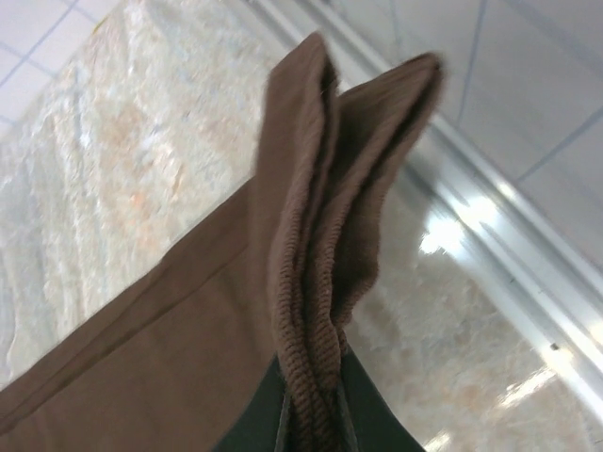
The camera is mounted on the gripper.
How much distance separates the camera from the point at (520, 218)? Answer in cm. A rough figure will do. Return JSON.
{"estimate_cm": 27}
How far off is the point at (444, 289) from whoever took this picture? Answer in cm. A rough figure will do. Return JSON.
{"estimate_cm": 24}
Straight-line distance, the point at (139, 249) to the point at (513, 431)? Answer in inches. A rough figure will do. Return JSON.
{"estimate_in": 12}
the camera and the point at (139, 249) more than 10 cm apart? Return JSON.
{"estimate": true}
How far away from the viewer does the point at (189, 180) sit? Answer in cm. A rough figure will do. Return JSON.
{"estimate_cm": 32}
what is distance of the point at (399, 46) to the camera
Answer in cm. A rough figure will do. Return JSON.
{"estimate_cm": 28}
